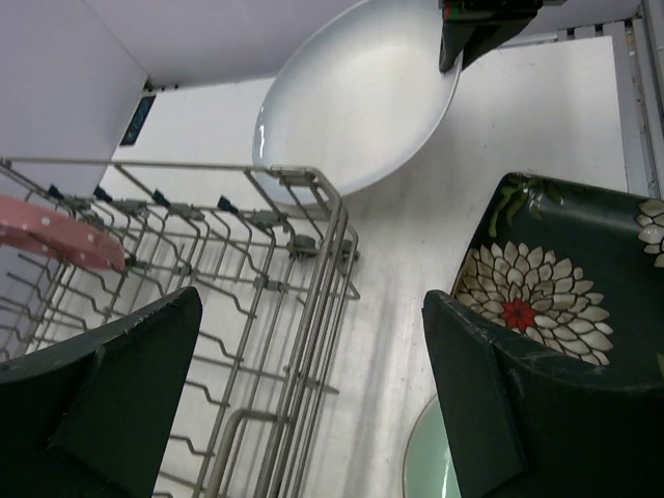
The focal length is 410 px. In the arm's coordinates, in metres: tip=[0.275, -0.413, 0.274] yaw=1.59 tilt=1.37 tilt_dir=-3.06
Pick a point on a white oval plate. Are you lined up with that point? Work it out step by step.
White oval plate: pixel (360, 98)
Going straight down, the gripper lands at: (405, 396)
Error right in the picture ≈ -0.009 m
Error up in the picture ≈ 0.288 m
Picture right, in the arm's axes = (cos(yaw), sin(yaw)) = (cos(1.59), sin(1.59)) = (-0.019, 1.000)
Picture up, in the arm's axes = (-sin(yaw), cos(yaw)) = (-1.000, -0.019)
Move = error right · picture right + error up · picture up = -0.009 · (-0.019, 1.000) + 0.288 · (-1.000, -0.019) = (-0.288, -0.014) m
New position = tip + move = (0.275, -0.413) + (-0.288, -0.014) = (-0.013, -0.427) m
Distance to move = √((-0.288)² + (-0.014)²) = 0.288 m
Lined up (within 0.02 m)? 0.288 ≥ 0.02, so no
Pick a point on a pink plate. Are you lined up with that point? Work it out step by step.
Pink plate: pixel (31, 227)
Going straight down, the gripper lands at: (405, 396)
Error right in the picture ≈ -0.278 m
Error up in the picture ≈ 0.121 m
Picture right, in the arm's axes = (cos(yaw), sin(yaw)) = (cos(1.59), sin(1.59)) = (-0.019, 1.000)
Picture up, in the arm's axes = (-sin(yaw), cos(yaw)) = (-1.000, -0.019)
Move = error right · picture right + error up · picture up = -0.278 · (-0.019, 1.000) + 0.121 · (-1.000, -0.019) = (-0.116, -0.280) m
New position = tip + move = (0.275, -0.413) + (-0.116, -0.280) = (0.159, -0.693) m
Distance to move = √((-0.116)² + (-0.280)²) = 0.303 m
Lined up (within 0.02 m)? 0.303 ≥ 0.02, so no
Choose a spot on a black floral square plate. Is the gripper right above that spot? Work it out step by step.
Black floral square plate: pixel (563, 269)
Going straight down, the gripper lands at: (405, 396)
Error right in the picture ≈ 0.151 m
Error up in the picture ≈ 0.099 m
Picture right, in the arm's axes = (cos(yaw), sin(yaw)) = (cos(1.59), sin(1.59)) = (-0.019, 1.000)
Picture up, in the arm's axes = (-sin(yaw), cos(yaw)) = (-1.000, -0.019)
Move = error right · picture right + error up · picture up = 0.151 · (-0.019, 1.000) + 0.099 · (-1.000, -0.019) = (-0.102, 0.149) m
New position = tip + move = (0.275, -0.413) + (-0.102, 0.149) = (0.173, -0.264) m
Distance to move = √((-0.102)² + 0.149²) = 0.181 m
Lined up (within 0.02 m)? 0.181 ≥ 0.02, so no
